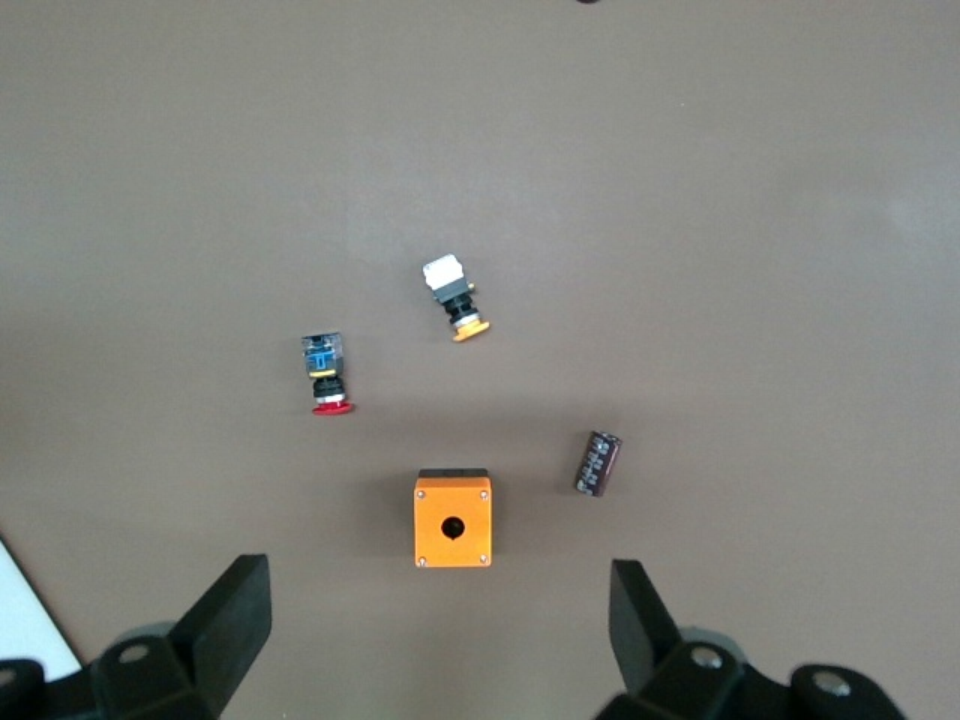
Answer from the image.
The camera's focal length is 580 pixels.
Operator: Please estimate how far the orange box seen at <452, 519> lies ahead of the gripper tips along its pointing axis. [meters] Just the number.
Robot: 0.378
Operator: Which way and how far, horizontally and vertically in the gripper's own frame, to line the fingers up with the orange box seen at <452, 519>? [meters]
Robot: 0.016 to the left, then 0.135 down
